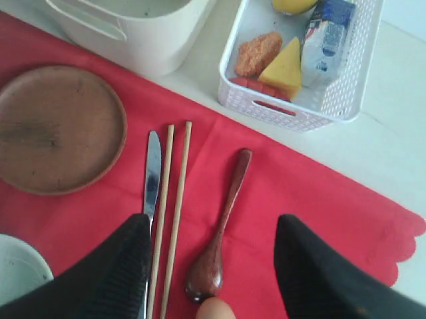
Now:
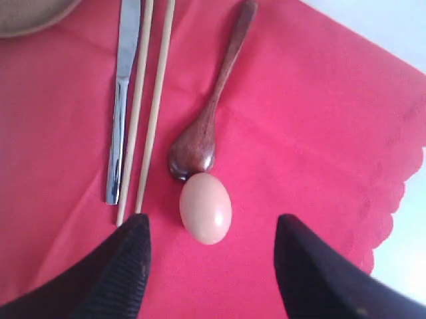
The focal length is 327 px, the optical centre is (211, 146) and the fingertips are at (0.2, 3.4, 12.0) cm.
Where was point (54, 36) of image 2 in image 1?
[96, 187]
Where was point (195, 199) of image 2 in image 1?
[207, 317]
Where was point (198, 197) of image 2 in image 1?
[210, 317]
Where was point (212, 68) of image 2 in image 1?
[218, 205]
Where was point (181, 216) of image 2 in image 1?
out of view
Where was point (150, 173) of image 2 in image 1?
[170, 297]
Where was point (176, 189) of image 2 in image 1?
[192, 311]
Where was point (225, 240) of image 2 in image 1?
out of view
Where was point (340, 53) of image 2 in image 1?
[320, 186]
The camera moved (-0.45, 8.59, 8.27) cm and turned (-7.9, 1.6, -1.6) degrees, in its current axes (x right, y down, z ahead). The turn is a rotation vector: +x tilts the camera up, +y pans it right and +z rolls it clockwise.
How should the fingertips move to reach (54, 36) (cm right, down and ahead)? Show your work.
In image 1: (96, 187)
Lens distortion: small
With the camera's turn undone = (96, 187) rotated by (7.9, -1.6, 1.6) degrees = (86, 139)
Shift in y = 139 - 36 = 103 px
Pixels from centre = 139 - 146 = -7 px
Depth = (focal length · move down - pixels from centre · move ahead) / shift = (327 · 8.59 - (-7) · 8.27) / 103 = (2808.93 - (-57.89)) / 103 = 2866.82 / 103 = 27.8 cm
Right of the camera ≈ -13.2 cm
Down from the camera ≈ -9.3 cm
Offset = (right, down, depth) - fingertips = (-13.2, -9.3, 27.8) - (0.2, 3.4, 12.0) = (-13.4, -12.7, 15.8) cm
If I closed now, would that point be between the fingertips? no
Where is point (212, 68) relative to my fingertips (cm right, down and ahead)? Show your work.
In image 1: (218, 205)
Lens distortion: small
With the camera's turn undone = (218, 205) rotated by (7.9, -1.6, 1.6) degrees = (208, 159)
Shift in y = 159 - 68 = 91 px
Pixels from centre = 159 - 146 = 13 px
Depth = (focal length · move down - pixels from centre · move ahead) / shift = (327 · 8.59 - 13 · 8.27) / 91 = (2808.93 - 107.51) / 91 = 2701.42 / 91 = 29.7 cm
Right of the camera = (x - centre x) · depth / focal length = (212 - 211) · 29.7 / 327 = 0.1 cm
Down from the camera = (y - centre y) · depth / focal length = (68 - 146) · 29.7 / 327 = -7.1 cm
Offset = (right, down, depth) - fingertips = (0.1, -7.1, 29.7) - (0.2, 3.4, 12.0) = (-0.1, -10.5, 17.7) cm
If I closed now, would that point be between the fingertips? no
